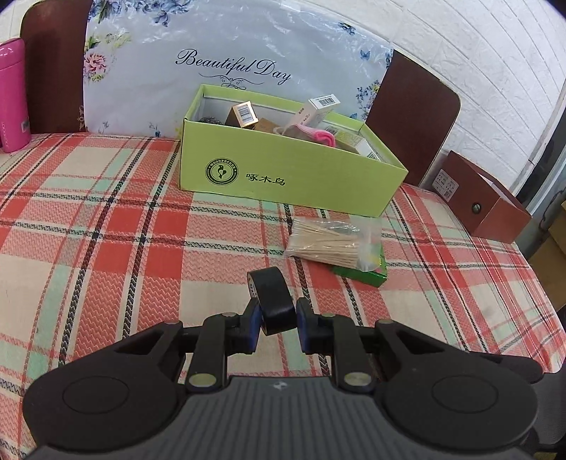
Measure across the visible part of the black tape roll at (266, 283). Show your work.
Actual size ≈ 4.0 cm
Opposite edges: (261, 269), (283, 331)
Apparent size = √((283 − 261)² + (331 − 269)²) = 66 px
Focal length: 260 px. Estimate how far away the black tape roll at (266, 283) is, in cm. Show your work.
Depth = focal length × actual size / apparent size = 260 × 4.0 / 66 = 15.8 cm
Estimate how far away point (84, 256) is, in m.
0.191
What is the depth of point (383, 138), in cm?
45.1
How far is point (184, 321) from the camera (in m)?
0.189
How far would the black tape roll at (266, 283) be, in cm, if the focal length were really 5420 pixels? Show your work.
Depth = focal length × actual size / apparent size = 5420 × 4.0 / 66 = 328.5 cm
